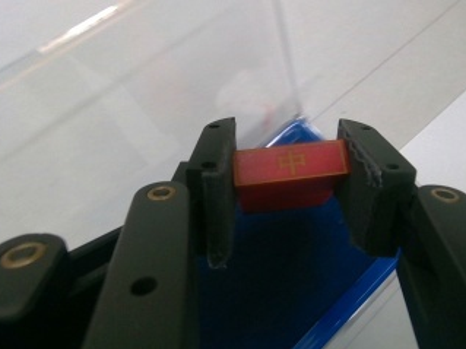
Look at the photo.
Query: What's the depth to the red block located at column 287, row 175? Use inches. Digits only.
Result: 3.9
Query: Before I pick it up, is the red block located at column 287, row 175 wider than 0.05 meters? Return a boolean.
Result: false
